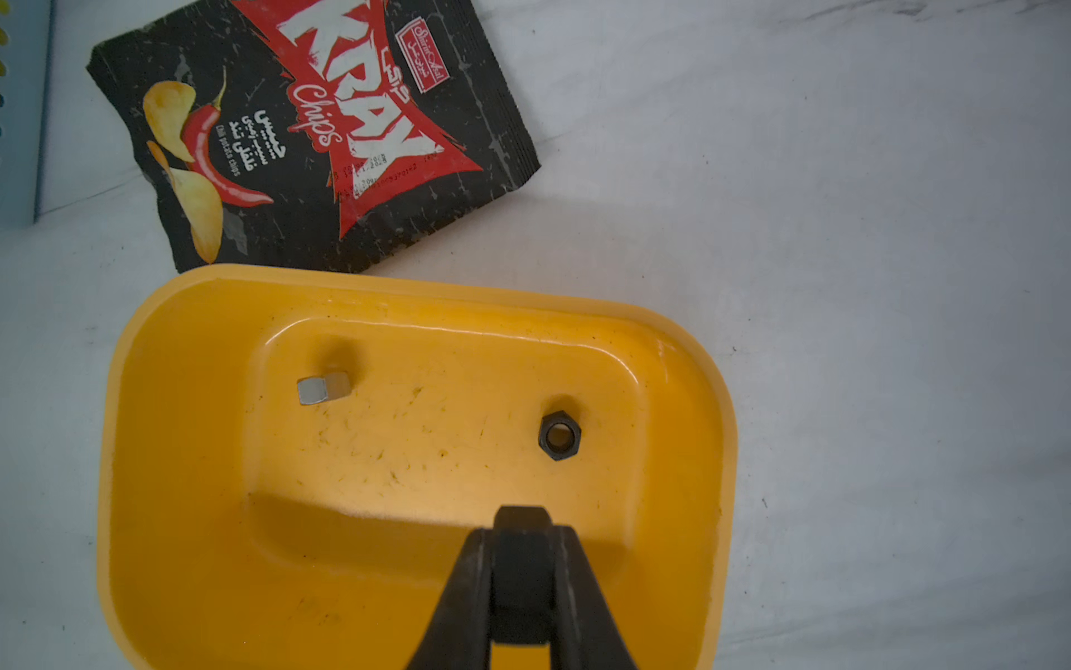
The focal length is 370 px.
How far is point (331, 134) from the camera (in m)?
0.199
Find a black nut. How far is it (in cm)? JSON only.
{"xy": [522, 573], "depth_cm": 7.5}
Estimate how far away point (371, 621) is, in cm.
18.3
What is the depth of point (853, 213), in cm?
20.0
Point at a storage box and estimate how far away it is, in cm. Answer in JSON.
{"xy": [174, 464], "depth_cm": 17.1}
